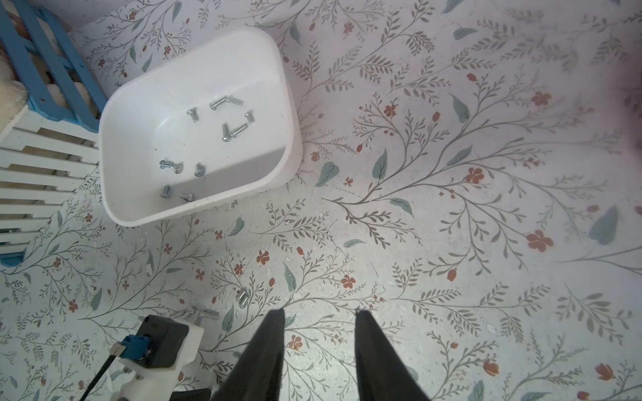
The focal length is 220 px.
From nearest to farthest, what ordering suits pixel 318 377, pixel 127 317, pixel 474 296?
1. pixel 474 296
2. pixel 318 377
3. pixel 127 317

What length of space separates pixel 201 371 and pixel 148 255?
16.4 cm

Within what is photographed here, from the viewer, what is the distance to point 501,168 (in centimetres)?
22.0

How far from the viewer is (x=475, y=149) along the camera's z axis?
0.745 feet

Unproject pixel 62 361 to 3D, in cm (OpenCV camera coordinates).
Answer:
(-39.1, 23.7, 34.3)

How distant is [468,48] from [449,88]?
0.043m

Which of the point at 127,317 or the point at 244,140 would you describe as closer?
the point at 244,140

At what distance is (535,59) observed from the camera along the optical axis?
0.221m

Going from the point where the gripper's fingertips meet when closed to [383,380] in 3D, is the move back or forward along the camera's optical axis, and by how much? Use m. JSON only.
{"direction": "back", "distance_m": 0.035}

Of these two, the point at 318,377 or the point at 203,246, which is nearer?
the point at 318,377

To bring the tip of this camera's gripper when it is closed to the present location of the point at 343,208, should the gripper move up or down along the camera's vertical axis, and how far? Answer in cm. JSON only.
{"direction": "up", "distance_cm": 3.7}

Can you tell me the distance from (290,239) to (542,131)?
27.5 cm

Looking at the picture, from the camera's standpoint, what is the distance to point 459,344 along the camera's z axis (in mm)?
214

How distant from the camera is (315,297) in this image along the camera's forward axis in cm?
25.4

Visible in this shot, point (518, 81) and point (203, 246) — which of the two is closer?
point (518, 81)

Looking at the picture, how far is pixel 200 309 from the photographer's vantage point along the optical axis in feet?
0.955

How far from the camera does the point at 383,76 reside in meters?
0.259

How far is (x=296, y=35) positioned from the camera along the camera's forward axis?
0.964 feet

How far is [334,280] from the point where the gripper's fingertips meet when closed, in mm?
161

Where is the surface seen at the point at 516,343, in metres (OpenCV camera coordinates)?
(0.179, 0.125, 0.203)

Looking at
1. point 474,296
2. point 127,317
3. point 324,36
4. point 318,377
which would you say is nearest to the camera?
point 474,296

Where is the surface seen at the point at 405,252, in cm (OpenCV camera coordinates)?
(9.2, 5.5, 23.4)

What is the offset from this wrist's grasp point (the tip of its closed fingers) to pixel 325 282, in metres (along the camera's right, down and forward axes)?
(0.008, 0.041, 0.158)

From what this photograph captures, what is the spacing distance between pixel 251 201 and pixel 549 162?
313 millimetres

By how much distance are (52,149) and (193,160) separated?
0.616 ft

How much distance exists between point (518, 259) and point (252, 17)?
41.5 cm

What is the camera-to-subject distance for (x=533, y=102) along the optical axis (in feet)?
0.715
